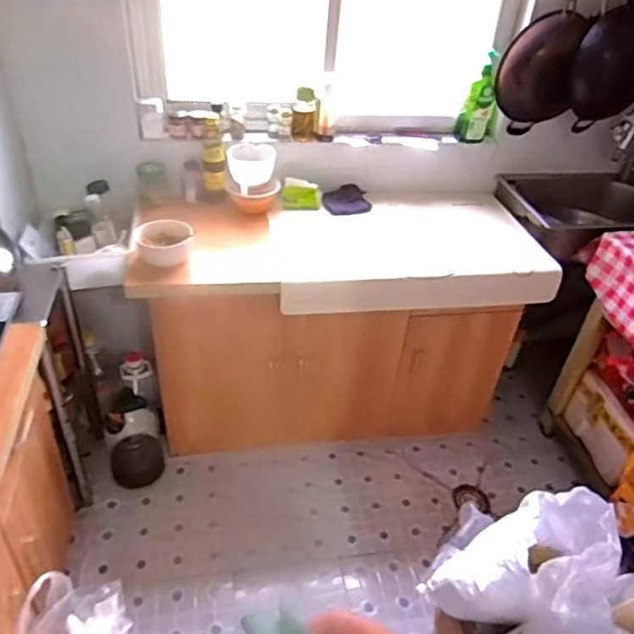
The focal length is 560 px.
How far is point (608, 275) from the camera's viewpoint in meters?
1.60

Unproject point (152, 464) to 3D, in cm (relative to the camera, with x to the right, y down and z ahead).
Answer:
(-51.2, 45.6, 175.1)

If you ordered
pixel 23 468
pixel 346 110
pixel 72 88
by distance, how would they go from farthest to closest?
pixel 346 110, pixel 72 88, pixel 23 468

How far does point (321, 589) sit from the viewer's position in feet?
5.14

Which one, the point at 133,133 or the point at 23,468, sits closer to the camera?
the point at 23,468

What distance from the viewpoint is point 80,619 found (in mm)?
1127

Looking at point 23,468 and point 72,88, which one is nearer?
point 23,468

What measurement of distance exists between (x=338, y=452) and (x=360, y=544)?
0.31m

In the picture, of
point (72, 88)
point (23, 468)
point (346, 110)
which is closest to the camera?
point (23, 468)

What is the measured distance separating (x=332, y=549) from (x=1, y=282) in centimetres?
112.3

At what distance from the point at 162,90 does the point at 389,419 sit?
4.063ft

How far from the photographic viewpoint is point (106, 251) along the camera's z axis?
157.8 centimetres

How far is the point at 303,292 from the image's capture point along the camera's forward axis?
149.9 centimetres

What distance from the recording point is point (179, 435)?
5.874 ft

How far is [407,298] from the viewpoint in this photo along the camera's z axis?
156.7 centimetres

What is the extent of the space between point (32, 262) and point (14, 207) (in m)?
0.17

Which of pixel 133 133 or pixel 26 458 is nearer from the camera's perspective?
pixel 26 458

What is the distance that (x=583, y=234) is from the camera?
168.2 centimetres

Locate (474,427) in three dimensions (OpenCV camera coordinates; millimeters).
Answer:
(562, 392, 2027)

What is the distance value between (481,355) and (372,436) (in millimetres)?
461

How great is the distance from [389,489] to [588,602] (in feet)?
2.83

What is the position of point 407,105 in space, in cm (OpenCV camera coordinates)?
(28.9, -67.7, 177.7)

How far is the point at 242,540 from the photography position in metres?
1.71
